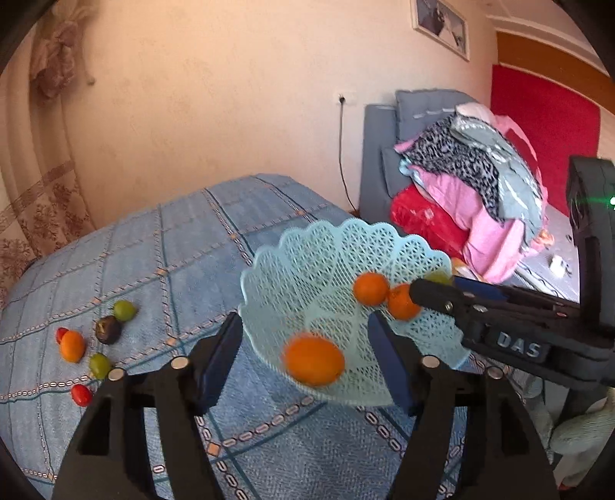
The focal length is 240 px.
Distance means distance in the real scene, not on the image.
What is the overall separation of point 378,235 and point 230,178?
42.23 inches

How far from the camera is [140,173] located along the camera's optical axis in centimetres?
88.7

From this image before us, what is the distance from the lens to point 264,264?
229 millimetres

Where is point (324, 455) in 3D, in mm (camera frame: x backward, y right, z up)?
(-133, 16, -155)

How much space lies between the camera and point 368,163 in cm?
148.3

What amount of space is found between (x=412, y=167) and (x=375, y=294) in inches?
51.12

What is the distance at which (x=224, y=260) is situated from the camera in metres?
0.317

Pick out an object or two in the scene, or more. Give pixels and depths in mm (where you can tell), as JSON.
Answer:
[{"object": "light blue lattice basket", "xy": [307, 265], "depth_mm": 270}, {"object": "blurred orange", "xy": [313, 359]}]

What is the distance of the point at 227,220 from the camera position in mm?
397

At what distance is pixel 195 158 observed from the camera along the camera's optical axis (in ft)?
3.297

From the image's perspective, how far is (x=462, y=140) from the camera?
1.028 meters

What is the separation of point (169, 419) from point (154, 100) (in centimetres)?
119.6

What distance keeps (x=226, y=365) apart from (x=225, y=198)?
1.433ft

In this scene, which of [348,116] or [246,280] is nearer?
[246,280]

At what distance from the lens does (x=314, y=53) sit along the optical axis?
0.955 meters

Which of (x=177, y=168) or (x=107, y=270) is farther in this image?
(x=177, y=168)

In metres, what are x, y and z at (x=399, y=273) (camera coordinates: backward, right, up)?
(-0.266, 0.113, -0.023)

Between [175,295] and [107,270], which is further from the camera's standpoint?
[107,270]
